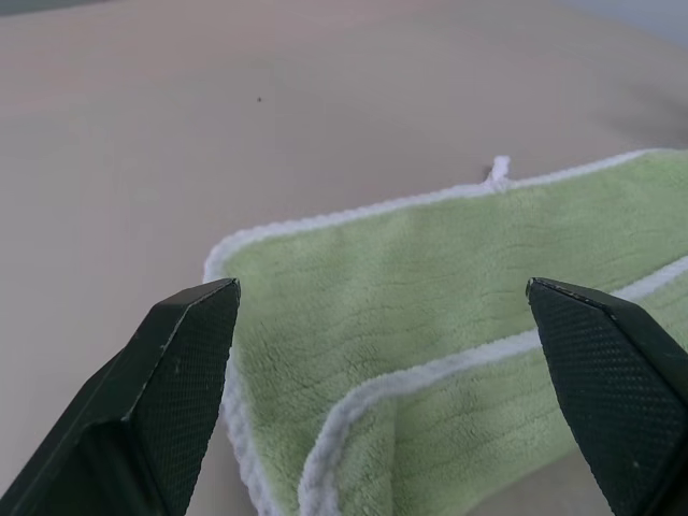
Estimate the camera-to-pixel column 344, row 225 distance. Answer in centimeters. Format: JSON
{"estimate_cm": 23.6}
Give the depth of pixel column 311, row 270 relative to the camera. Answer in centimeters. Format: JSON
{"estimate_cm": 20.9}
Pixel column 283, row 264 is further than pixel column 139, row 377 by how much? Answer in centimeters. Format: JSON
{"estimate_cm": 15.0}
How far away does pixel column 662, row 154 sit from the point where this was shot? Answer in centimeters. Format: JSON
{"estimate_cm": 31.2}
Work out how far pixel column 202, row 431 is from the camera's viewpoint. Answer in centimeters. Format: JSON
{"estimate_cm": 7.8}
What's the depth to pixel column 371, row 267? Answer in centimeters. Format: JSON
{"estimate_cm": 21.4}
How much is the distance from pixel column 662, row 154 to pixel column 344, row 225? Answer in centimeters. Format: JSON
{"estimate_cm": 25.7}
